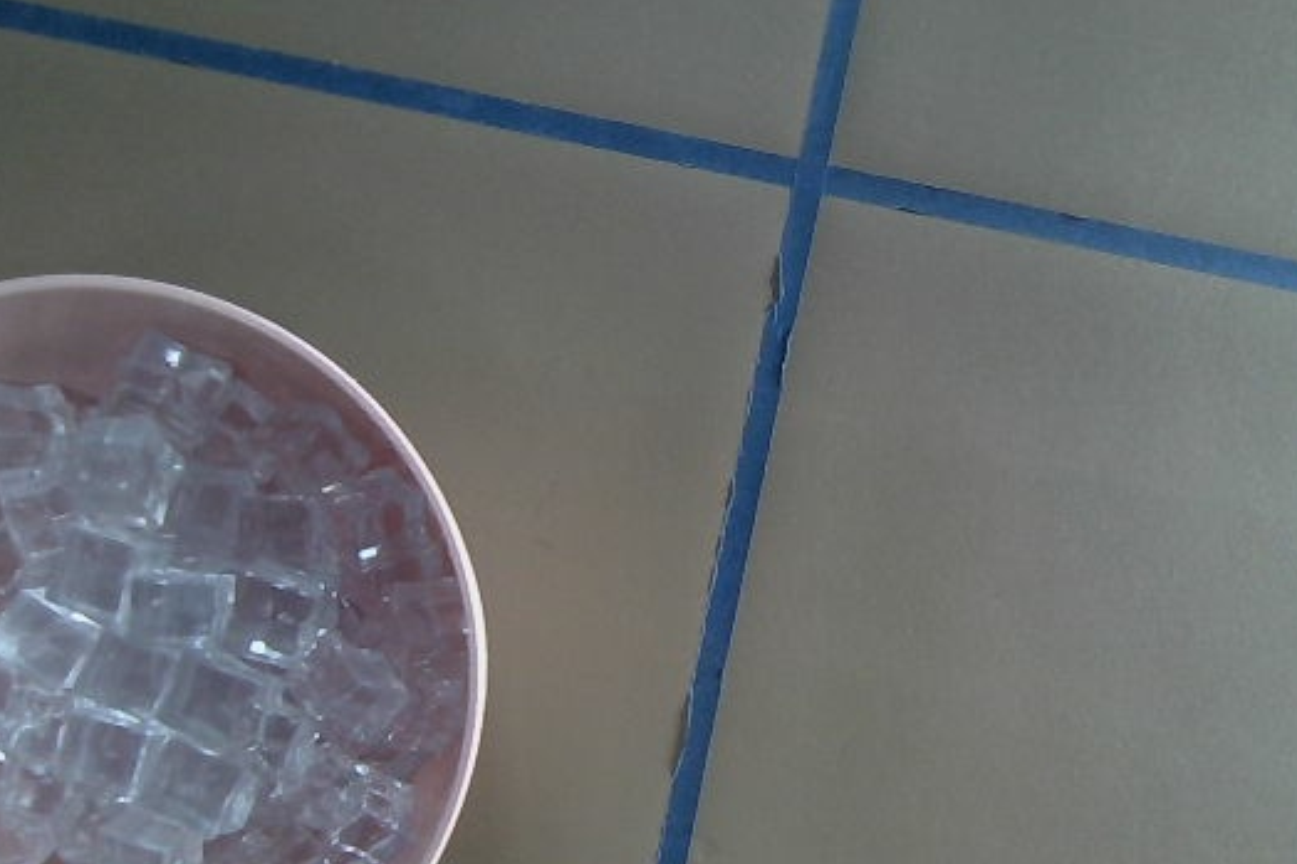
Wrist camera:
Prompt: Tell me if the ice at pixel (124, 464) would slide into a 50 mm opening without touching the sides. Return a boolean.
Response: True

